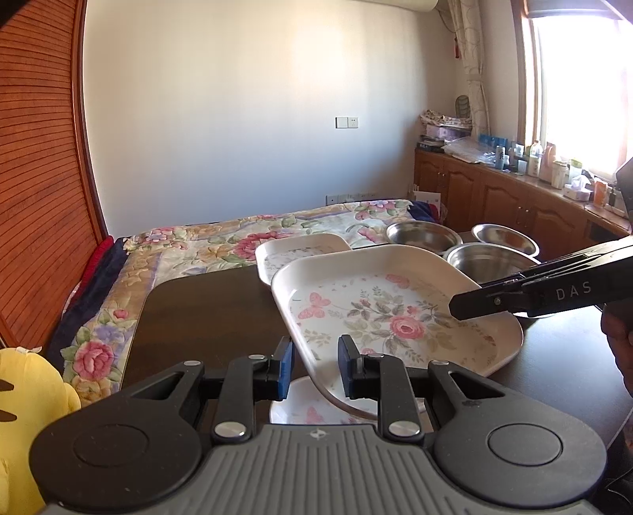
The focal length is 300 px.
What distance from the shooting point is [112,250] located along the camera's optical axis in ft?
3.177

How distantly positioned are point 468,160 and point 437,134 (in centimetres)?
43.0

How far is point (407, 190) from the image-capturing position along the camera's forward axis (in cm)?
231.4

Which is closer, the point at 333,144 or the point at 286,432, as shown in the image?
the point at 286,432

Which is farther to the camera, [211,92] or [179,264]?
[211,92]

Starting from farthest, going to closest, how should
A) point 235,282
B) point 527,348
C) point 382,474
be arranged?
point 235,282 > point 527,348 > point 382,474

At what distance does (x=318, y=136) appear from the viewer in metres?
1.932

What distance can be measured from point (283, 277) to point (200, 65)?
201.8 centimetres

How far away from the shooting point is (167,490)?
39 mm

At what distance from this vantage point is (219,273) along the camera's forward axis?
0.444 metres

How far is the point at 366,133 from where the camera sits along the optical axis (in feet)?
6.569

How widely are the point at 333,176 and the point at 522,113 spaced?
1.472 metres

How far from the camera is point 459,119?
180.0 centimetres

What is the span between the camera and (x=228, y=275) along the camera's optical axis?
0.440 m

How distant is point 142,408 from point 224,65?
210.9cm

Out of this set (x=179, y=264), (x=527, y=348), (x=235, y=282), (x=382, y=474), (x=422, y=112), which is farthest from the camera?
(x=422, y=112)

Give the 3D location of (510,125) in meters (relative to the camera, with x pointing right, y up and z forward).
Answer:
(1.307, 1.023, 1.520)

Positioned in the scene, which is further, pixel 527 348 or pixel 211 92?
pixel 211 92

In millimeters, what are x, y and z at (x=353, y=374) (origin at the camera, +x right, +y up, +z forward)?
(12, -35, 100)

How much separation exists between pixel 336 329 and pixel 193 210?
205.4 cm

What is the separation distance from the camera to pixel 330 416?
0.738 ft

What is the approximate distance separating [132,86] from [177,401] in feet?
7.239

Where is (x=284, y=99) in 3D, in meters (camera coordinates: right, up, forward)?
(-0.241, 1.192, 1.743)
